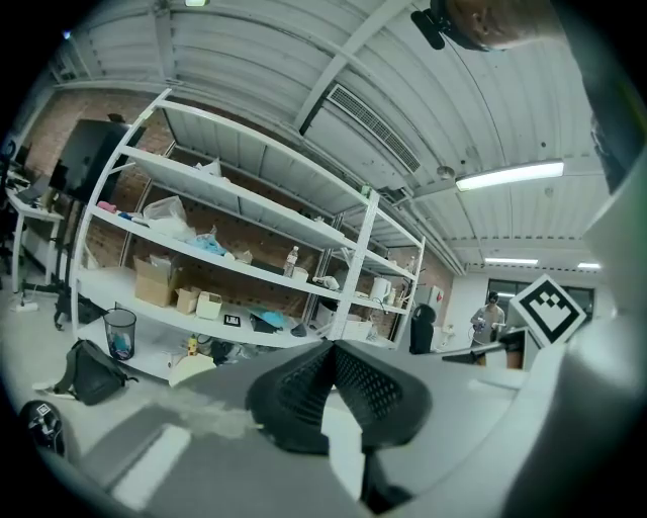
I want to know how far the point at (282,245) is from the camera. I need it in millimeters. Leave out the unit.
1541

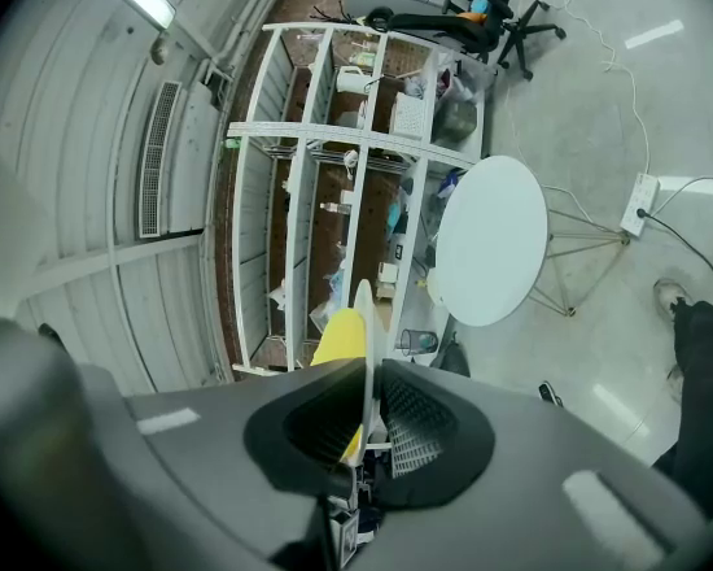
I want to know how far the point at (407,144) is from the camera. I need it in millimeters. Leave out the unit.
1089

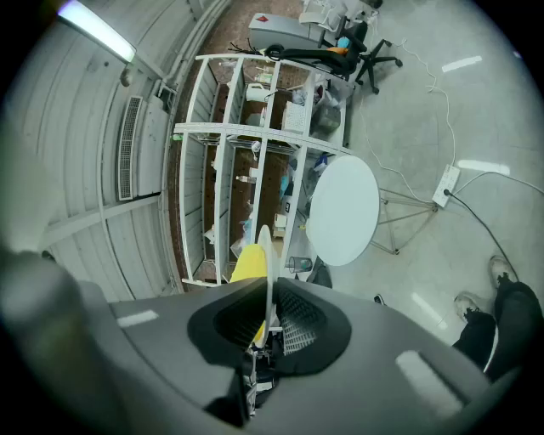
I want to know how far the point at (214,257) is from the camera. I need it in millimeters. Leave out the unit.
2152

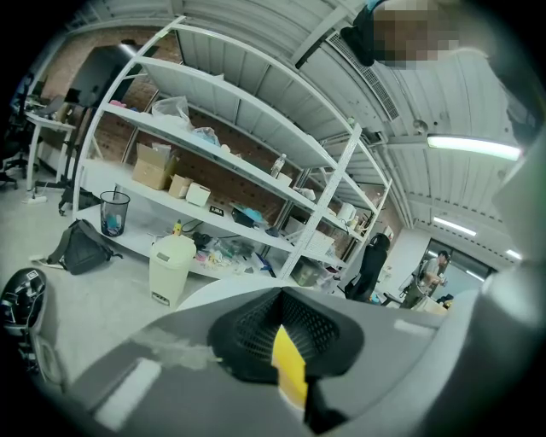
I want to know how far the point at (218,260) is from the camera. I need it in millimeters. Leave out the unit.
992

